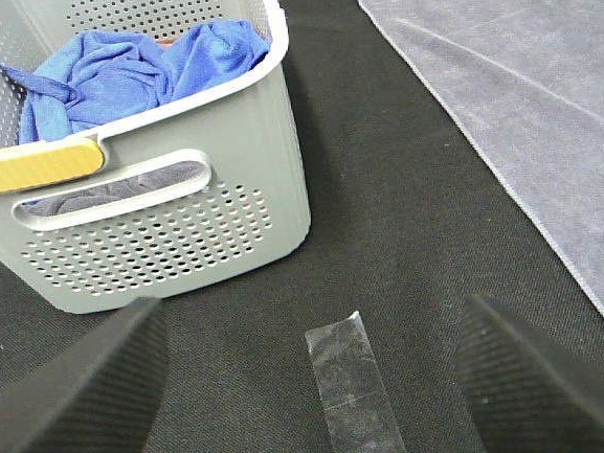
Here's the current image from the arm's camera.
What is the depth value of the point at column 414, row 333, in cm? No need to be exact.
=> Somewhere near 39 cm.
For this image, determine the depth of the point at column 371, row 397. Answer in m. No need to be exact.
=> It's roughly 0.36 m from the lens.
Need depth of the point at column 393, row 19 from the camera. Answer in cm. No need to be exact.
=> Somewhere near 64 cm.
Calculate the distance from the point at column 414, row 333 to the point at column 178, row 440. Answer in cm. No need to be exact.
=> About 18 cm, straight-line.
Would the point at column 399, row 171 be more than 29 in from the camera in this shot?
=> no
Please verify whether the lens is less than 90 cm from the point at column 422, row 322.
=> yes
